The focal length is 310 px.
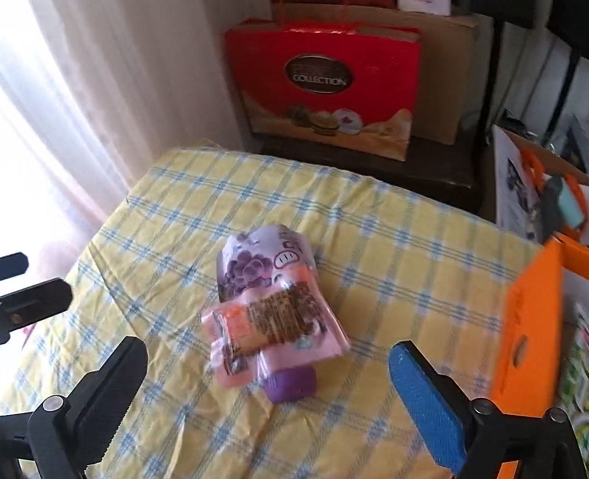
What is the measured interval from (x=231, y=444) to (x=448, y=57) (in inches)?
23.05

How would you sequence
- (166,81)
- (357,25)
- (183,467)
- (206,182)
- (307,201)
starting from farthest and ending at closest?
(357,25) > (166,81) > (206,182) > (307,201) > (183,467)

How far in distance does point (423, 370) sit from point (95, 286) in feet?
0.883

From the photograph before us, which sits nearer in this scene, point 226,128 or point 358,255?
point 358,255

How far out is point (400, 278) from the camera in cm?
21.4

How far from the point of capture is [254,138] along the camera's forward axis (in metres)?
0.619

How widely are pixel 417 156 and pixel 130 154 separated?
487mm

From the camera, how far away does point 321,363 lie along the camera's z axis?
0.185 metres

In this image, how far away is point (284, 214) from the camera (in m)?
0.255

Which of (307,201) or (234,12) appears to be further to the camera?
(234,12)

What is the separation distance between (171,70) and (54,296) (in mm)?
322

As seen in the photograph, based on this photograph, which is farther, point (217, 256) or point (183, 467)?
point (217, 256)

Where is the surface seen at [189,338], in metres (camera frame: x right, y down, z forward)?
(-0.075, 0.070, 0.201)

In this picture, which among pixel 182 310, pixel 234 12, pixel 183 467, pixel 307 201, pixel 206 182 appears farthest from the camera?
pixel 234 12

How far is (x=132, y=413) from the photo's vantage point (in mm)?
168

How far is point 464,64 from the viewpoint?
0.401m

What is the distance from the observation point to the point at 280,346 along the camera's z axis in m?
0.167

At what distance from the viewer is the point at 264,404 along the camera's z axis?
0.171m

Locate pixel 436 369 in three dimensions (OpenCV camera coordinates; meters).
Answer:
(0.096, 0.084, 0.173)

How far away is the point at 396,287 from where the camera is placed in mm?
210

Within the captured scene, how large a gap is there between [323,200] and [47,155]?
339 mm

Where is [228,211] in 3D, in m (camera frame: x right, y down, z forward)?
(-0.059, -0.025, 0.267)

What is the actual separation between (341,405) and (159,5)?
437 millimetres
